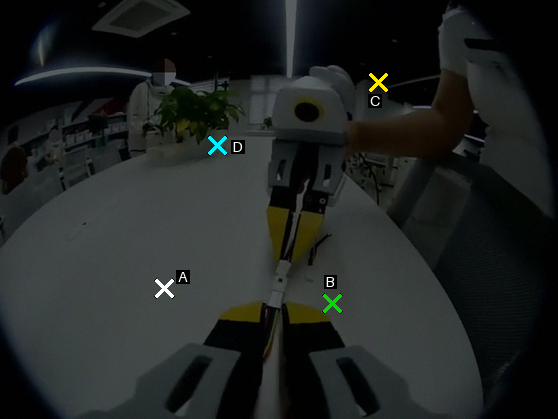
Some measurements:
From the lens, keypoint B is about 14.6 cm away.
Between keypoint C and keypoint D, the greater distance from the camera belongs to keypoint C.
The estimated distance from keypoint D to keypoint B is 70.2 cm.
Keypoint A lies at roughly 14.5 cm from the camera.
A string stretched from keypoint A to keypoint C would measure 579.4 cm.
